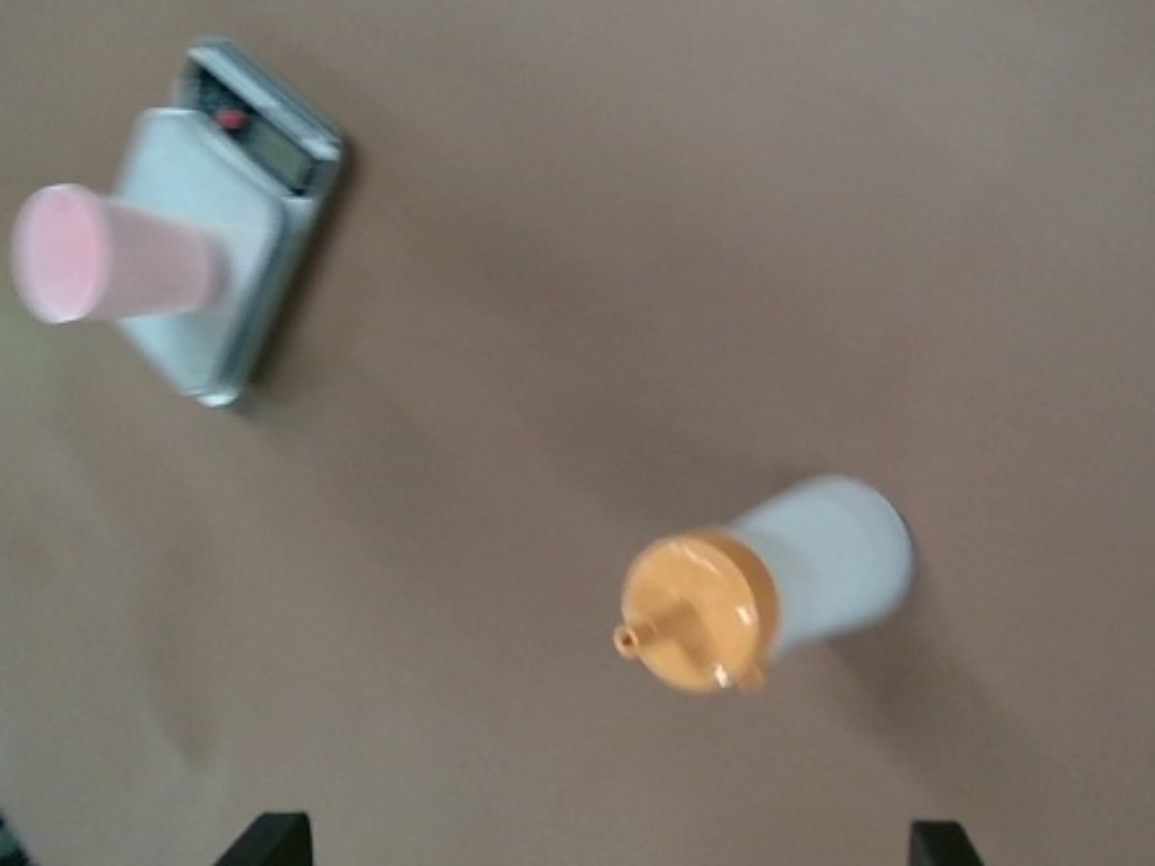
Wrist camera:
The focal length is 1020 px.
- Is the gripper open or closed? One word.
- Open
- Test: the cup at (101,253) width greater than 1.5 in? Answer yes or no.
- Yes.
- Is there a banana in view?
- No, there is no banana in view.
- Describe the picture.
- A pink cup stands on a silver digital scale, and a whitish bottle with an orange spouted lid stands apart from it on a plain brown surface, with dark gripper tips at the bottom edge.
